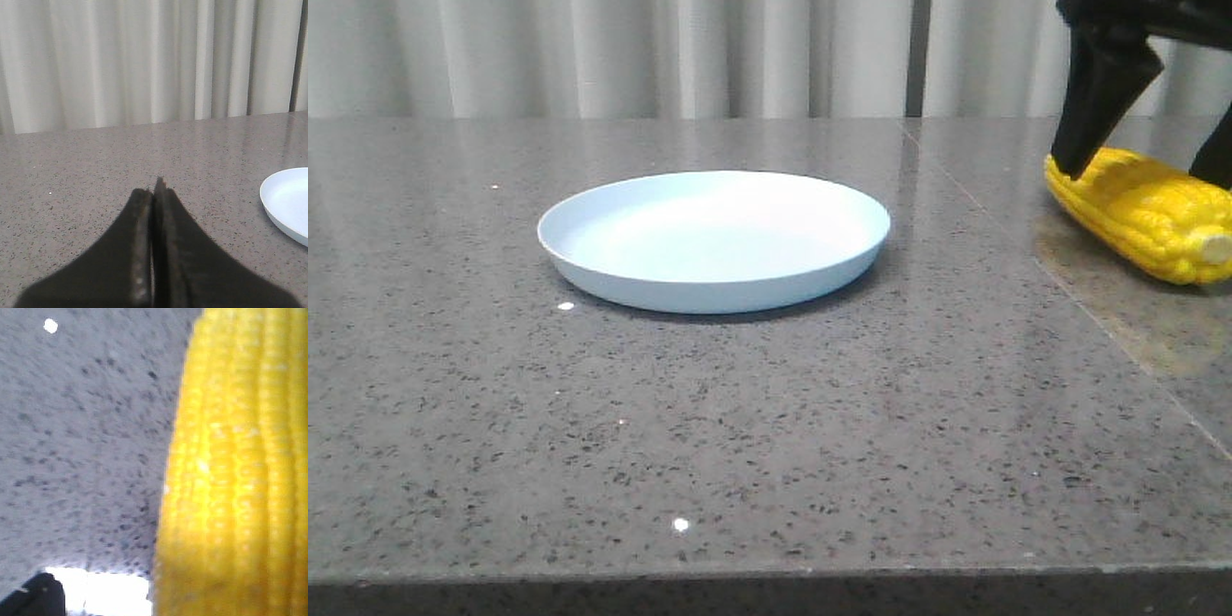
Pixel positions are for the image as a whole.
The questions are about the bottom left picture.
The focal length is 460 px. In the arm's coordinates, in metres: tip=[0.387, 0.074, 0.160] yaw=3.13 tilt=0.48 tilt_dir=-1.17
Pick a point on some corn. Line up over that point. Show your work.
Corn: at (239, 515)
Where the gripper would land: (216, 603)
Error right in the image: about 0.006 m
Error up in the image: about 0.021 m
Image right, in the arm's axes = (cos(yaw), sin(yaw)) = (cos(3.13), sin(3.13)) = (-1.000, 0.012)
Image up, in the arm's axes = (-sin(yaw), cos(yaw)) = (-0.012, -1.000)
Move = error right * image right + error up * image up = 0.006 * (-1.000, 0.012) + 0.021 * (-0.012, -1.000) = (-0.006, -0.021) m
Target = tip + move = (0.387, 0.074) + (-0.006, -0.021) = (0.381, 0.053) m
Length of the move = sqrt((-0.006)^2 + (-0.021)^2) = 0.022 m
Already lined up (within 0.02 m)? 0.022 >= 0.02, so no
